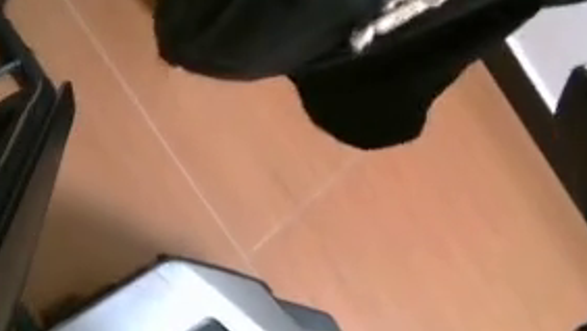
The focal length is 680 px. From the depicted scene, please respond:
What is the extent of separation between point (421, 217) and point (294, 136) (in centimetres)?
34.5

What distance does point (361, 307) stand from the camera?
136.8 centimetres

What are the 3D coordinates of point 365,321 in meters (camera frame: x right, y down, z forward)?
(0.140, 0.306, 1.366)

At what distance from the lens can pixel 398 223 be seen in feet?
4.801

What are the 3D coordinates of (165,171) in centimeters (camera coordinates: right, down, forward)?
(-23.3, 1.0, 122.7)

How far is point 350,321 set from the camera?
1.348 meters

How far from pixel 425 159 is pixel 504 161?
0.806 feet

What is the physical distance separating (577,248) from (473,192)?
344 mm

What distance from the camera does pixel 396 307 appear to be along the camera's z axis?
55.61 inches

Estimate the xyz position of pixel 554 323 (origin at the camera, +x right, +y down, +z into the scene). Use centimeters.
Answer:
(60.4, 36.5, 162.1)

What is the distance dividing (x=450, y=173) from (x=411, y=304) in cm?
32.3

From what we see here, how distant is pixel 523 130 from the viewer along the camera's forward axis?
5.625ft

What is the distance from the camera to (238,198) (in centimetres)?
128.8

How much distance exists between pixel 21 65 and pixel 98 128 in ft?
0.557

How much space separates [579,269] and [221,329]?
1.110 metres

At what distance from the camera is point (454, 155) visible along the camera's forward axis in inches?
62.37

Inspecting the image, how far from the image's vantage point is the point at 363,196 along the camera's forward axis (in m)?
1.432

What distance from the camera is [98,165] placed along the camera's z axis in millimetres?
1167
